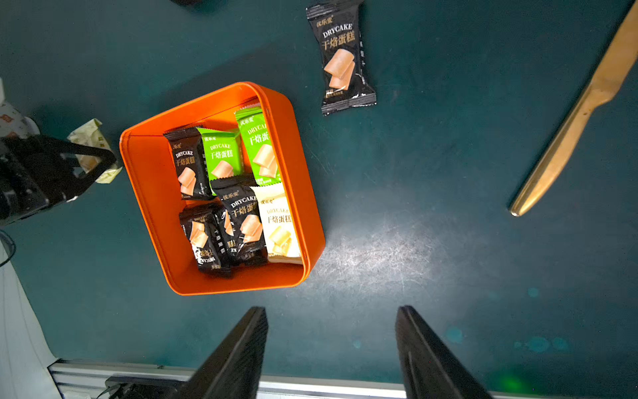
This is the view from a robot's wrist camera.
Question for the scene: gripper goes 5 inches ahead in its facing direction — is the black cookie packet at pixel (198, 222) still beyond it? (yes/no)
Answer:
yes
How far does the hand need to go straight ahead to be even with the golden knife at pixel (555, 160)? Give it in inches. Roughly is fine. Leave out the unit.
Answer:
5
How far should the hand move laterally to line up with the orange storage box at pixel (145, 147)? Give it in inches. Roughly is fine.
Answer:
left by 9
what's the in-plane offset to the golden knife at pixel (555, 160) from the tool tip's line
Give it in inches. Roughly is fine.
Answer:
right by 7, up by 1
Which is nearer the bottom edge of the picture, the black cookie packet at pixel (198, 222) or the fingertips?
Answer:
the fingertips
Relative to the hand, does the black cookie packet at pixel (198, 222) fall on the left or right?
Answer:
left
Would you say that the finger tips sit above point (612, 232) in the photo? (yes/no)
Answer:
no
